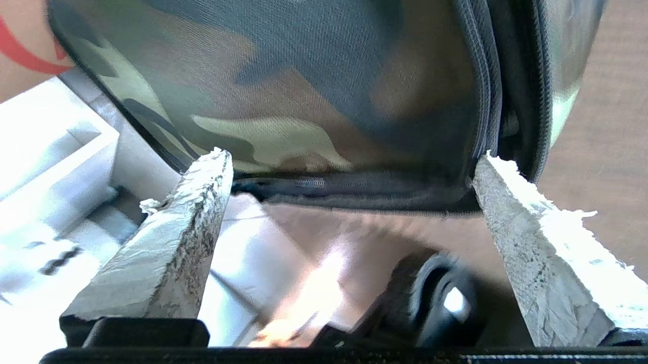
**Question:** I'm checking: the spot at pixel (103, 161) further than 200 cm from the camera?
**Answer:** Nope.

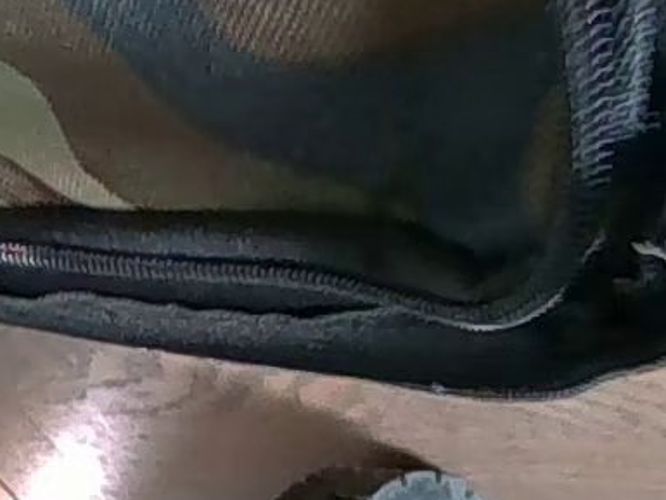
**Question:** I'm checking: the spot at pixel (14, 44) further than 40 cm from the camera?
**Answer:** Nope.

